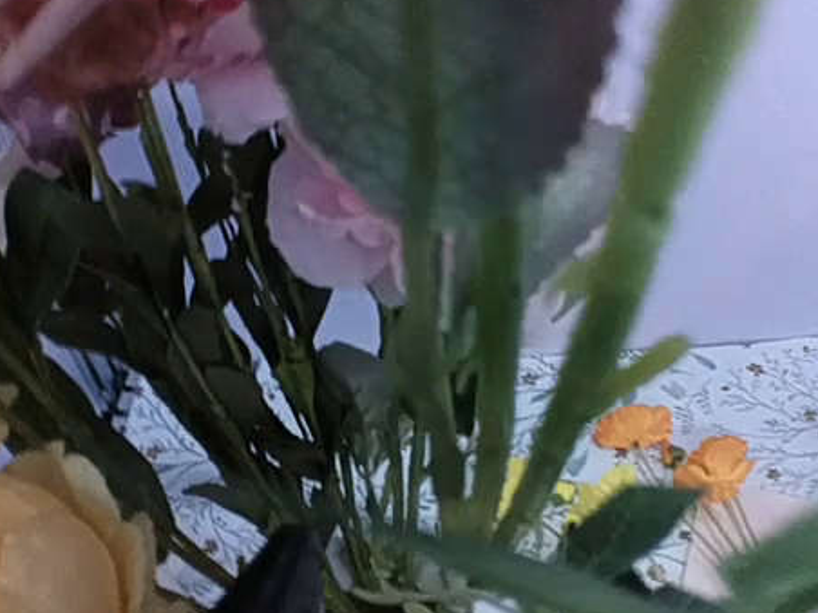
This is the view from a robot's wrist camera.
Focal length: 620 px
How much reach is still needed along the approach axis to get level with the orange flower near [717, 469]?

9.9 inches

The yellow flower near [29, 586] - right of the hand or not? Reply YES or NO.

NO

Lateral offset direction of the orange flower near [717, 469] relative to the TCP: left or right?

right

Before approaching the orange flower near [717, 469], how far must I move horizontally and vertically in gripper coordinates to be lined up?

right: 8.7 inches, down: 10.3 inches

